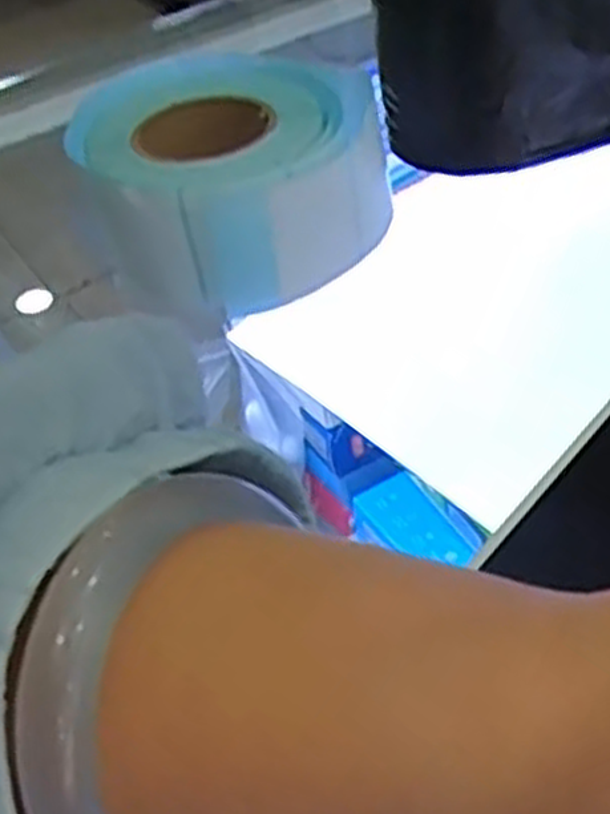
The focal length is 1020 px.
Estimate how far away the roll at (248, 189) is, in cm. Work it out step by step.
Endpoints: (65, 153), (385, 153)
Physical size ≈ 10.2 cm
Size in the image = 385 - 65 = 320 px
Distance = focal length · physical size / size in the image = 1020 · 10.2 / 320 = 32.5 cm
